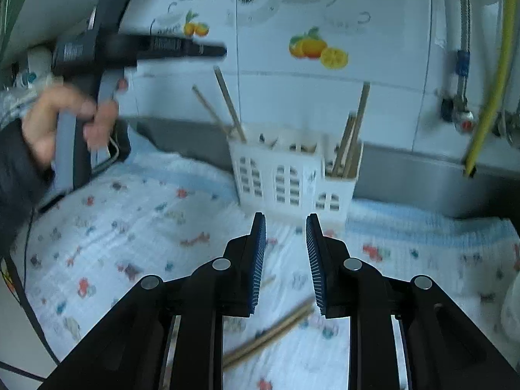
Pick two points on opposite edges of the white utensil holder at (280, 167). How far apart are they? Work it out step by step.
Real size ≈ 18.5 cm
Opposite edges: (233, 164), (354, 185)
Size in the image = √((354 - 233)² + (185 - 164)²) = 123 px
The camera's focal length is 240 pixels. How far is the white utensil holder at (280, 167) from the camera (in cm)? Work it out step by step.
Distance from the camera = focal length × real size / size in the image = 240 × 18.5 / 123 = 36.1 cm
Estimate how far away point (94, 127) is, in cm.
15.8
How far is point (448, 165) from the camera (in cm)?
34.1
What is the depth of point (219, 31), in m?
0.384
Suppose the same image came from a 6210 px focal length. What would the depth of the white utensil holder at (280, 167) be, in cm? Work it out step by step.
Distance from the camera = focal length × real size / size in the image = 6210 × 18.5 / 123 = 934.0 cm
